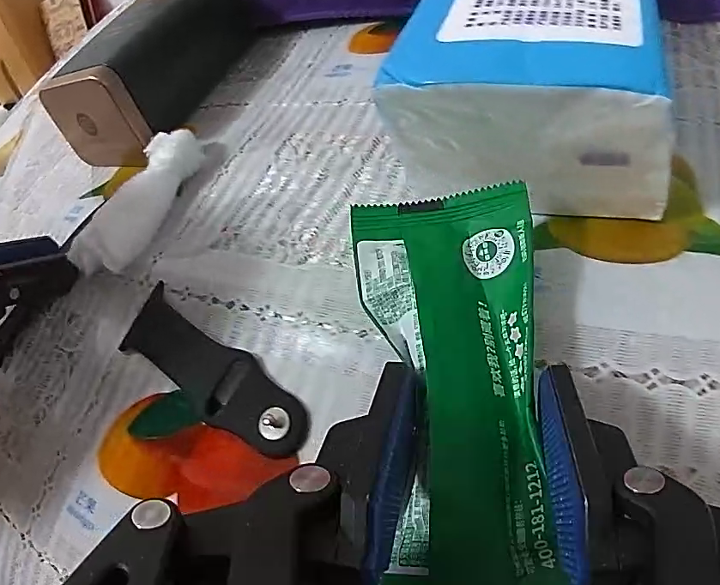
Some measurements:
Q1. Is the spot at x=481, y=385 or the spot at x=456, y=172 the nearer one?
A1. The spot at x=481, y=385

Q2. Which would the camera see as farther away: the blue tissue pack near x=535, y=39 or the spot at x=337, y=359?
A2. The spot at x=337, y=359

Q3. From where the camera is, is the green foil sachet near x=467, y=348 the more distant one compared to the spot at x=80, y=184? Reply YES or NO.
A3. NO

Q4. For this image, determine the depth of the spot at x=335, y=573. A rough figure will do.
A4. 0.07 m

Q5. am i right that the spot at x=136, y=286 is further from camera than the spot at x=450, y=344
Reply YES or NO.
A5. YES

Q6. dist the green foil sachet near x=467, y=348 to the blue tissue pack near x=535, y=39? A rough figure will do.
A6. 0.09 m

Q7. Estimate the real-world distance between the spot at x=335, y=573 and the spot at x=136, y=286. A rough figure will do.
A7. 0.18 m

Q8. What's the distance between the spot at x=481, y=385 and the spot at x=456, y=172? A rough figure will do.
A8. 0.08 m

